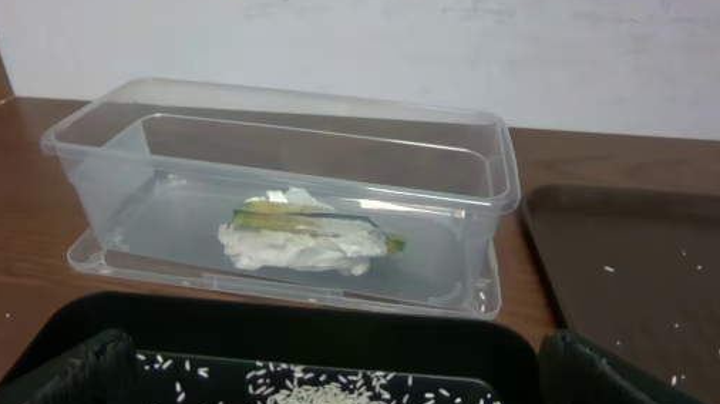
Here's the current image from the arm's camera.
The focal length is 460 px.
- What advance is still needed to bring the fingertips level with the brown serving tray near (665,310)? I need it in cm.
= 18.4
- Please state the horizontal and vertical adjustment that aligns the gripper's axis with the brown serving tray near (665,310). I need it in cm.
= right 23.2; down 14.6
